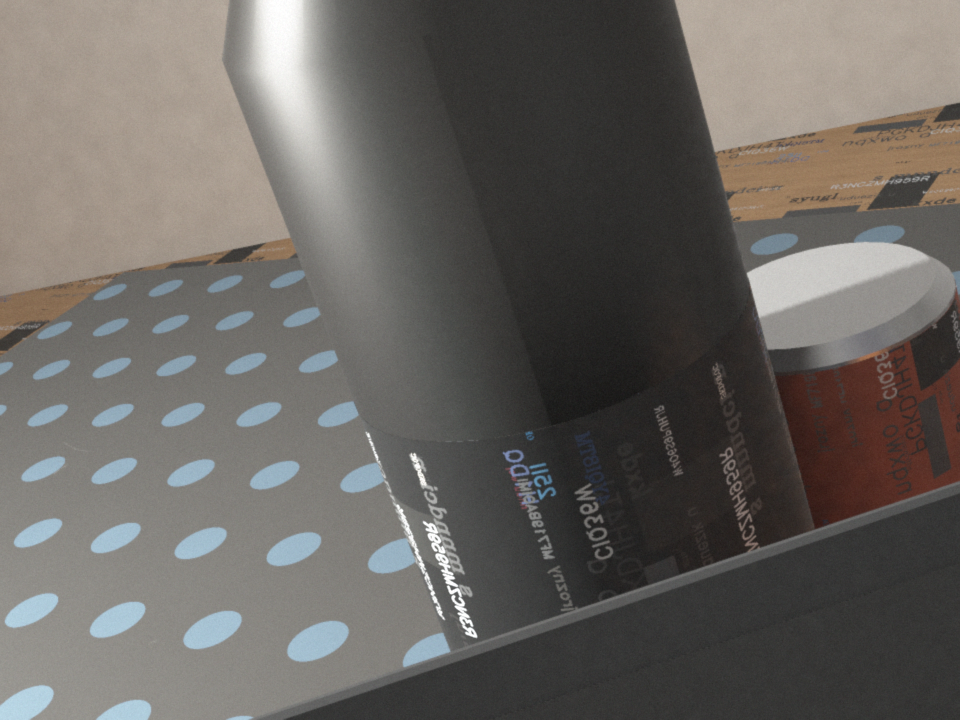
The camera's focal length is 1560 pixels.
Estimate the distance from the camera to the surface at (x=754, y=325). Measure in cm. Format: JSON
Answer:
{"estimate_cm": 32.1}
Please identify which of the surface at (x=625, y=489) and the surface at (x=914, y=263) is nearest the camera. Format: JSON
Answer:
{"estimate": "surface at (x=625, y=489)"}
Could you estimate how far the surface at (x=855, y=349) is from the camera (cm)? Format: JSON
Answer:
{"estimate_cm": 36.3}
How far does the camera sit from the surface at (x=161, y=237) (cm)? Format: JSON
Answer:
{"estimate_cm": 351.1}
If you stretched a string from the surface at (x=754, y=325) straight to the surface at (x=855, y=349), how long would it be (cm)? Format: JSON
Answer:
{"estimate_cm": 5.2}
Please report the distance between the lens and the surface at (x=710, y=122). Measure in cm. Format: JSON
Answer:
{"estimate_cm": 302.0}
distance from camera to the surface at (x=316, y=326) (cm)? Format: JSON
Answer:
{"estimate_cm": 84.3}
